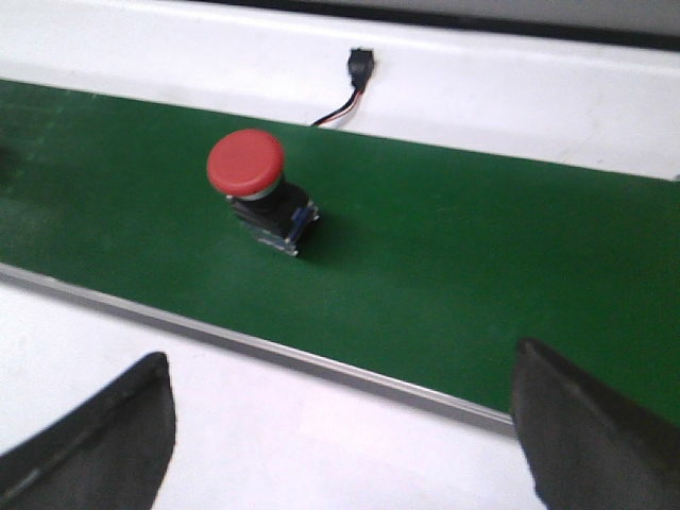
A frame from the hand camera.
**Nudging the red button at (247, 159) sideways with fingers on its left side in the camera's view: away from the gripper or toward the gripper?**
toward the gripper

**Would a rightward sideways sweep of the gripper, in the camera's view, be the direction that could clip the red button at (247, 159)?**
no

